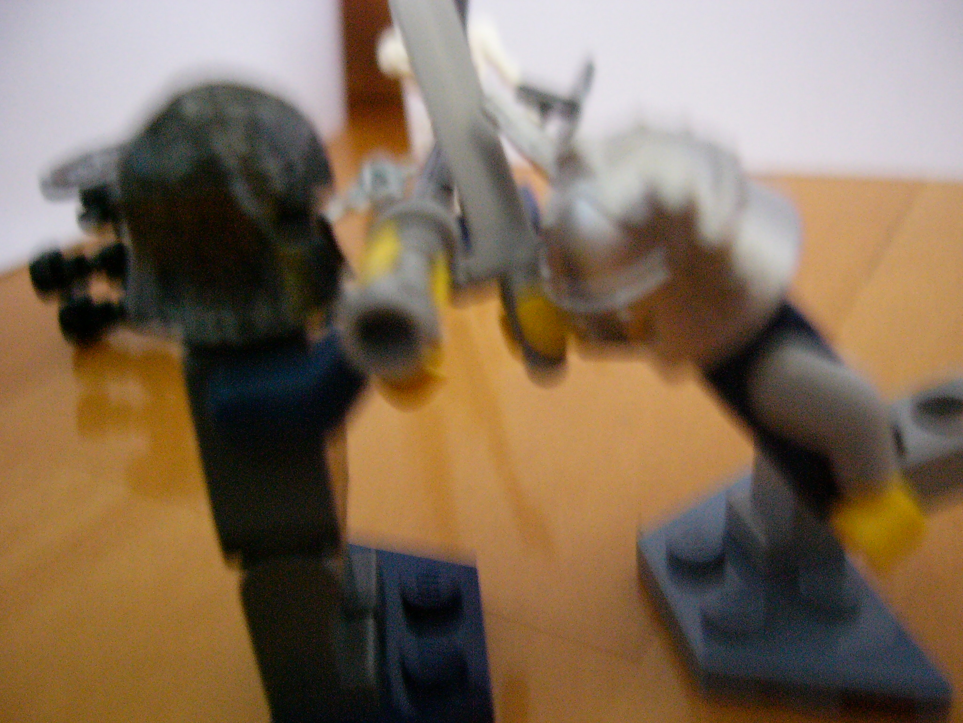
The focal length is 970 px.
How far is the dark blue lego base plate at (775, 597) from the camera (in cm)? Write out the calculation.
Edges: (741, 478), (933, 716)
Physical size: about 2.6 cm
Size in pixels = sqrt((933 - 741)^2 + (716 - 478)^2) = 306 px
Depth = focal length * physical size / size in pixels = 970 * 2.6 / 306 = 8.2 cm
